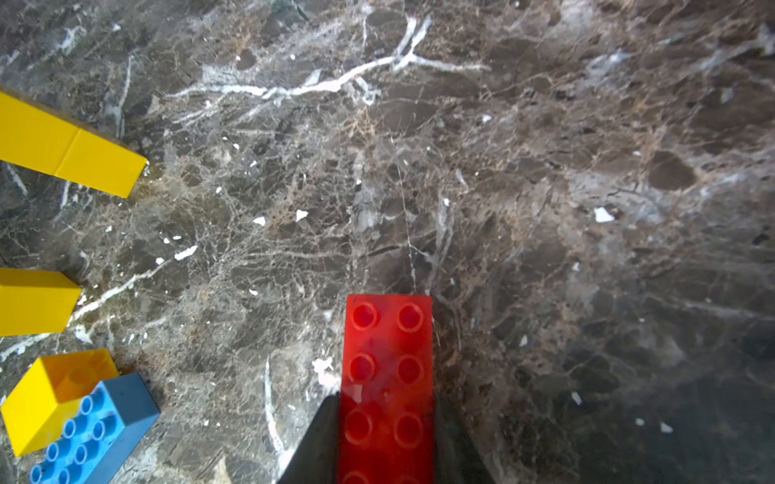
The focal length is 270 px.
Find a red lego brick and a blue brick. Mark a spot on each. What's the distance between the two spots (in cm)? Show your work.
Red lego brick: at (386, 409), depth: about 8.8 cm
Blue brick: at (111, 422), depth: about 14.7 cm
Gap across the image: about 15.4 cm
Depth gap = 14.7 - 8.8 = 5.9 cm
Straight-line distance = sqrt(gap across the image^2 + depth gap^2) = sqrt(15.4^2 + 5.9^2) = 16.5 cm
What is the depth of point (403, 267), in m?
0.139
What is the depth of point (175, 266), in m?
0.179
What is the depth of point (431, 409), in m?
0.087
